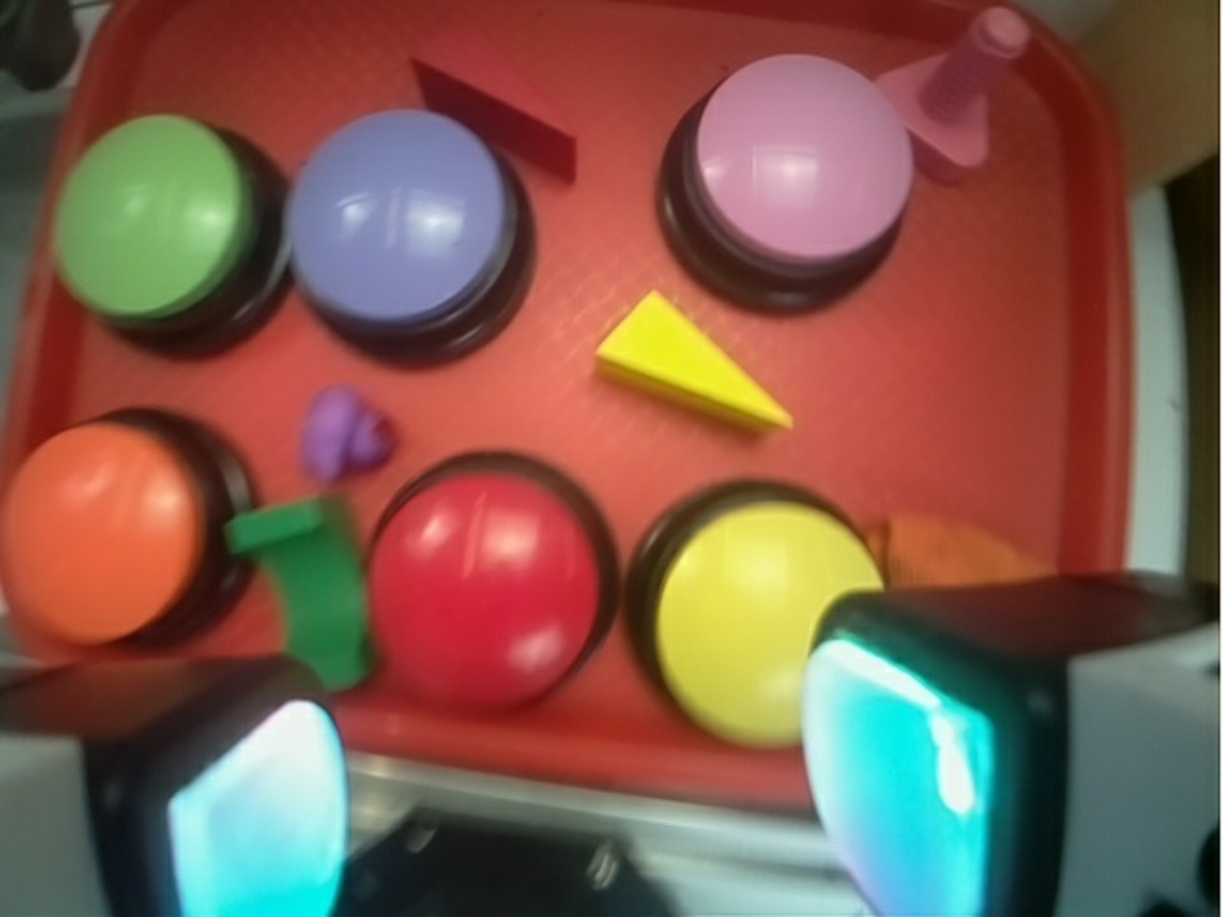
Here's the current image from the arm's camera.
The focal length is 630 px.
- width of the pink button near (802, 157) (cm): 7.2
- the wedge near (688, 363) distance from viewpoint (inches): 7.8
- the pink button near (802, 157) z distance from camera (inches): 7.7
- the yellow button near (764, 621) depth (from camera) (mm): 183
